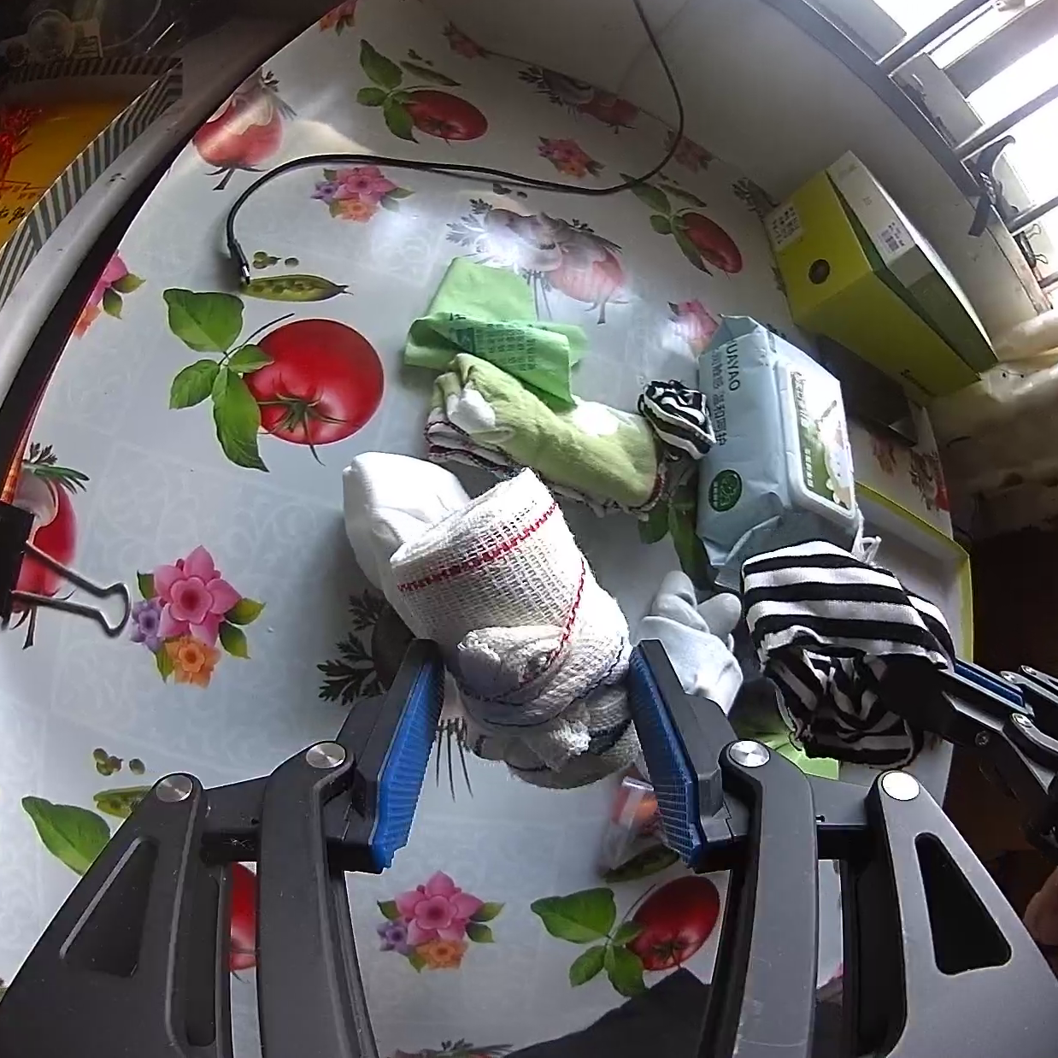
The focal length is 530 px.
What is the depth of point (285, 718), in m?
0.19
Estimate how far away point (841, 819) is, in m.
0.06
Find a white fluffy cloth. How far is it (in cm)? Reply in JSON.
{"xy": [498, 581], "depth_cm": 10.6}
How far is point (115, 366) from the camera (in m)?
0.18
